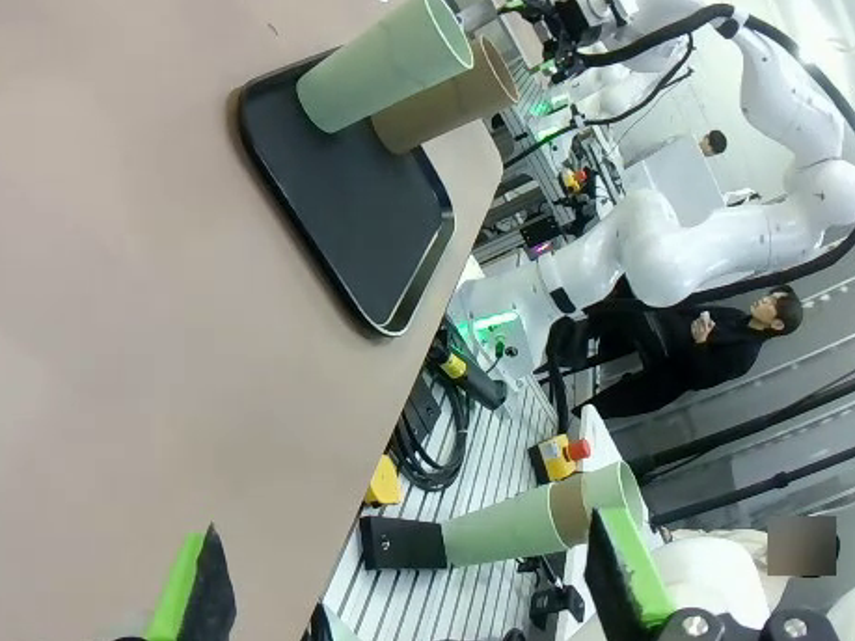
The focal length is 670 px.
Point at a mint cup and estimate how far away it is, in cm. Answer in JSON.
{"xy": [416, 47], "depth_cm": 55.5}
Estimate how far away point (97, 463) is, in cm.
30.8
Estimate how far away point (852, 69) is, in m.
3.725
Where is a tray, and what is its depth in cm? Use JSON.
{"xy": [371, 215], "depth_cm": 67.7}
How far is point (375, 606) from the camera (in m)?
0.664
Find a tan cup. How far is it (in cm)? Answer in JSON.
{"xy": [483, 90], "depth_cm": 70.0}
